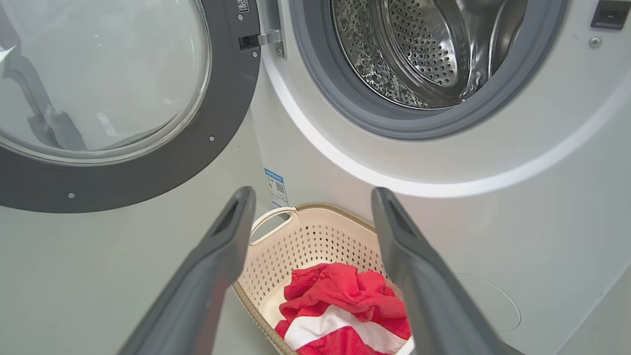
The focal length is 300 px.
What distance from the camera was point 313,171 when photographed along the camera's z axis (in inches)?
21.29

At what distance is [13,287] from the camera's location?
60.7cm

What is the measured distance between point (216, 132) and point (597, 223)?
473mm

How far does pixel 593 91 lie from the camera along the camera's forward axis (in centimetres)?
25.8

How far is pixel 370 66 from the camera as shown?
1.403 feet

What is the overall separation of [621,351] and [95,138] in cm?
81.4

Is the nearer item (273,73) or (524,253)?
(524,253)

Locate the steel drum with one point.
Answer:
(429, 30)

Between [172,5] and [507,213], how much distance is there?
1.547 feet

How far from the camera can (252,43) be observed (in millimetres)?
455

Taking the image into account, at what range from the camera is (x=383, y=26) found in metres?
0.42

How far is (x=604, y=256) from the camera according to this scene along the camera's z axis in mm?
295

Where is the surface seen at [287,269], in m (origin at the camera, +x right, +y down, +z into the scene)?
(-0.054, 0.177, 0.557)

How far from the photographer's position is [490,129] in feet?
1.09

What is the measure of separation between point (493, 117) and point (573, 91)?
7.0 centimetres

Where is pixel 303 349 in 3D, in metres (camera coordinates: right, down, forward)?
(-0.016, 0.228, 0.379)

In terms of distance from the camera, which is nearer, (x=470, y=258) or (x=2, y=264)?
(x=470, y=258)

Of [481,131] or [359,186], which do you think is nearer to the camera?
[481,131]
